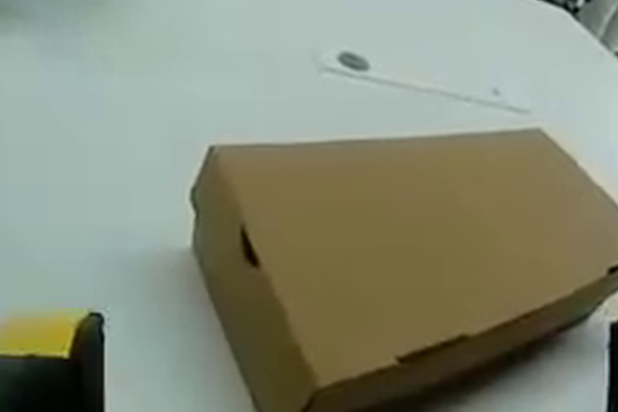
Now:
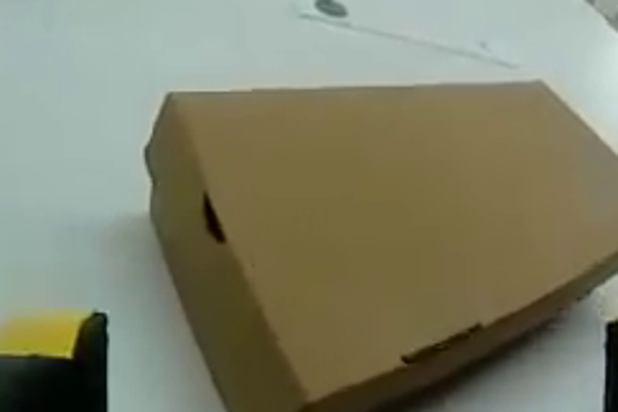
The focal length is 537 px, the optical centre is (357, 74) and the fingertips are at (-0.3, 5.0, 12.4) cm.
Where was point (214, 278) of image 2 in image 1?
[250, 300]
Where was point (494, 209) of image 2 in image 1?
[487, 243]
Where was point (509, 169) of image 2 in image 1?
[504, 209]
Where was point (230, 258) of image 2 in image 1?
[263, 280]
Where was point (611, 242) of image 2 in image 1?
[594, 271]
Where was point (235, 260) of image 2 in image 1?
[267, 282]
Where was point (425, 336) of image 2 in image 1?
[419, 343]
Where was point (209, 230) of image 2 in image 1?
[246, 257]
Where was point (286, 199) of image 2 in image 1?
[309, 233]
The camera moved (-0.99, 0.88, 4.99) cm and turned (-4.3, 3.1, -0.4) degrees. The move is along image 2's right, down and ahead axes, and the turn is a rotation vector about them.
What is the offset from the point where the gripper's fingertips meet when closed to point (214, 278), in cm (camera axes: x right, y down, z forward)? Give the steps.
Same point in image 1: (250, 300)
Lens distortion: too large to triangulate
Depth ≈ 20.1 cm
Right of the camera ≈ -5.8 cm
Down from the camera ≈ 8.2 cm
From the fingertips = (right, down, depth) - fingertips = (-5.8, 8.2, 20.1) - (-0.3, 5.0, 12.4) = (-5.5, 3.2, 7.7) cm
If I closed now, would that point be between the fingertips? no
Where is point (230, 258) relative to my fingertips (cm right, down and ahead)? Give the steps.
Same point in image 1: (263, 280)
Lens distortion: too large to triangulate
Depth ≈ 18.6 cm
Right of the camera ≈ -4.7 cm
Down from the camera ≈ 6.7 cm
From the fingertips = (right, down, depth) - fingertips = (-4.7, 6.7, 18.6) - (-0.3, 5.0, 12.4) = (-4.4, 1.7, 6.2) cm
If I closed now, would that point be between the fingertips? no
